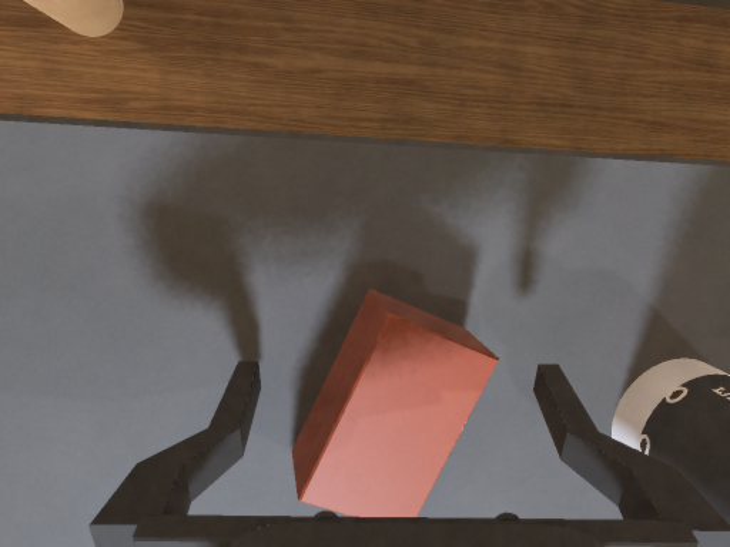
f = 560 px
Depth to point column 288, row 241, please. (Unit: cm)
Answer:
The depth is 17.0 cm.
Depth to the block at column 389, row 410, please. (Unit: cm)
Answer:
The depth is 15.8 cm.
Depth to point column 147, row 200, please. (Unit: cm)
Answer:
The depth is 15.9 cm.
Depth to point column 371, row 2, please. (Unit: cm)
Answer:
The depth is 84.1 cm.
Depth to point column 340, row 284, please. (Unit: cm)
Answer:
The depth is 17.6 cm.
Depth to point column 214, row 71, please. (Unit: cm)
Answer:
The depth is 82.1 cm.
